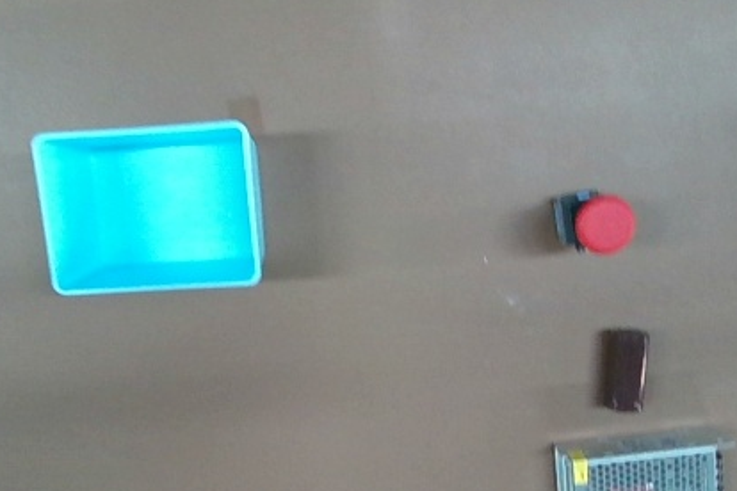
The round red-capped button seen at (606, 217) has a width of 3.9 cm.
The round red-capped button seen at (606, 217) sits 45.2 cm from the camera.
